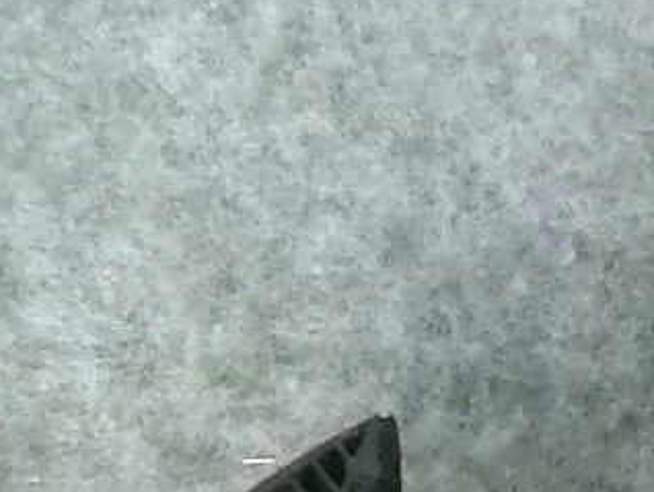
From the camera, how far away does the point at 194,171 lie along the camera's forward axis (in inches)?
5.86

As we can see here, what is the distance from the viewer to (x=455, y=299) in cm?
13.9

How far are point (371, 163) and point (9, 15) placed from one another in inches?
2.41

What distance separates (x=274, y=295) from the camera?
0.472ft

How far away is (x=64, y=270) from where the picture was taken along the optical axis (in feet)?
0.490

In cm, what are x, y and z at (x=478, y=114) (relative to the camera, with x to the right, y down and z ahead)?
(2.3, -2.1, 14.4)

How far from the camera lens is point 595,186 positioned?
13.9cm

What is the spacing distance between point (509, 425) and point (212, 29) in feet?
0.252

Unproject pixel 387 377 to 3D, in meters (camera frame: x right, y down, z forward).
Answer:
(0.009, 0.020, 0.139)

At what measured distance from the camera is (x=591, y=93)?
141mm

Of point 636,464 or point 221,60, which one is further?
point 221,60

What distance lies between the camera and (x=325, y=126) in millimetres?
147

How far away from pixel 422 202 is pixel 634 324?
37 millimetres

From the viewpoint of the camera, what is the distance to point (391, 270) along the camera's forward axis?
142 mm

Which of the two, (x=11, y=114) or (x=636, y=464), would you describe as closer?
(x=636, y=464)

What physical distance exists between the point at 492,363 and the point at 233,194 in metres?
0.047

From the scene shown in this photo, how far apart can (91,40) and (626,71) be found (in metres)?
0.083

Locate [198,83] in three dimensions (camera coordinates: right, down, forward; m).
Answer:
(-0.019, -0.025, 0.151)

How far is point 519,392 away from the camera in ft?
0.444
